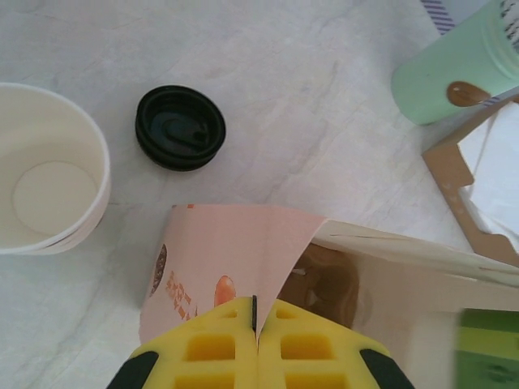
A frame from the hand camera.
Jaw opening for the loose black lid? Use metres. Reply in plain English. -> The loose black lid measures 0.088 m across.
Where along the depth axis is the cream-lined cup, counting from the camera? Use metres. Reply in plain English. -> In this image, the depth of the cream-lined cup is roughly 0.255 m.
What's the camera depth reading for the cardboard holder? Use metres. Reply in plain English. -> The cardboard holder sits 0.451 m from the camera.
